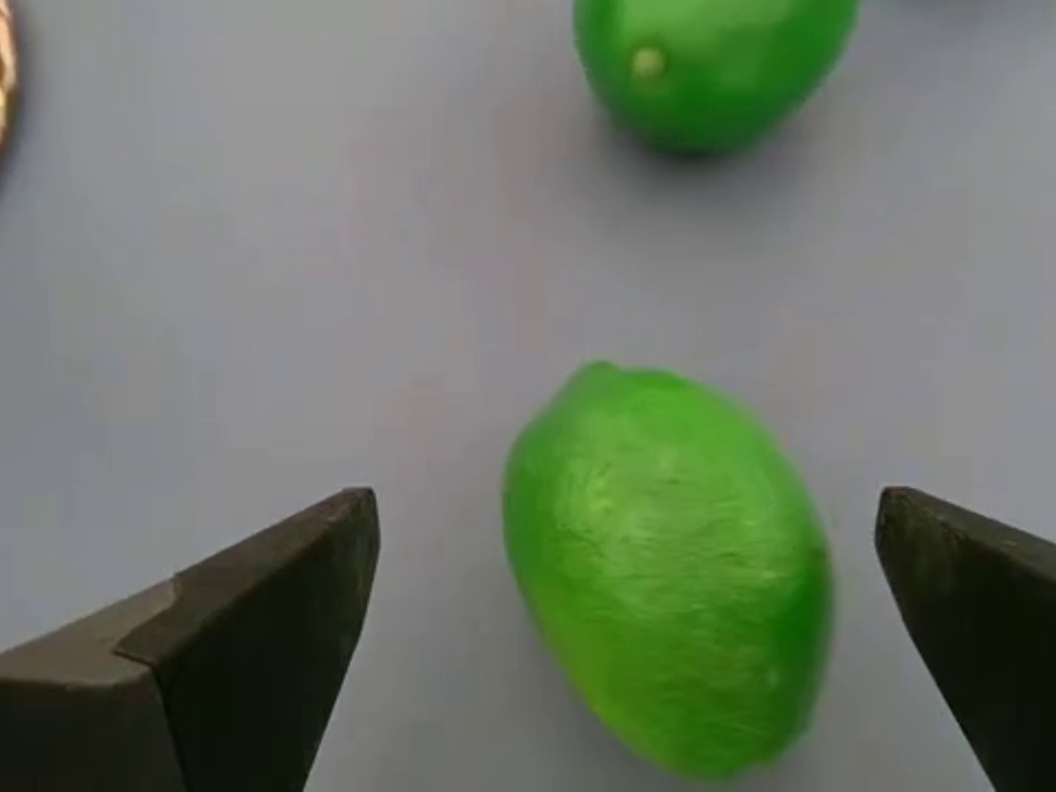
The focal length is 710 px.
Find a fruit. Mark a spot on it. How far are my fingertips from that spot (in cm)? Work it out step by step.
Where the fingertips would meet: pixel (622, 527), depth: about 11.0 cm
Fruit: pixel (665, 540), depth: about 10.3 cm
Ahead = object depth - fingertip depth = 10.3 - 11.0 = -0.7 cm
Right of the fingertips: about 0.6 cm
Down from the fingertips: about 0.1 cm
Straight-line distance = sqrt(ahead^2 + right^2 + down^2) = sqrt((-0.7)^2 + 0.6^2 + 0.1^2) = 0.9 cm
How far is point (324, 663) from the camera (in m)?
0.09
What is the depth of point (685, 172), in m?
0.20
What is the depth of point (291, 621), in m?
0.08
